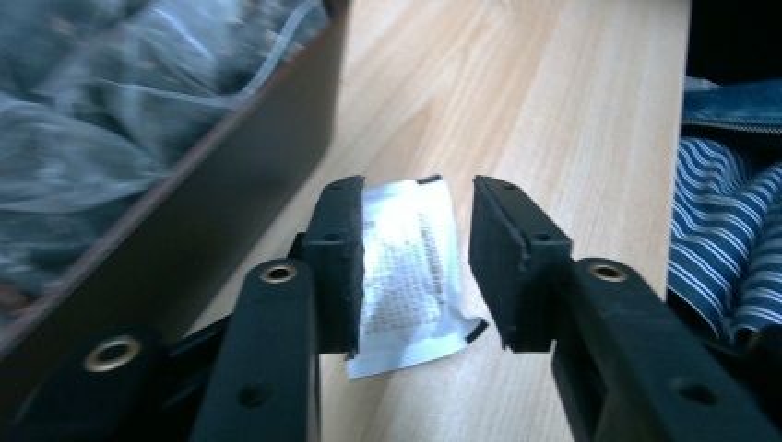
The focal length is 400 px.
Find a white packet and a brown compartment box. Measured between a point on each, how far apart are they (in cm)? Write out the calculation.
White packet: at (415, 328), depth ≈ 13.3 cm
Brown compartment box: at (144, 280), depth ≈ 8.4 cm
Gap across the image ≈ 6.4 cm
Depth gap = 13.3 − 8.4 = 4.9 cm
Distance = √(gap across the image² + depth gap²) = √(6.4² + 4.9²) = 8.1 cm
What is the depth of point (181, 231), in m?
0.087
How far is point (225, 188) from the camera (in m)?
0.095
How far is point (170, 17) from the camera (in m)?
0.104
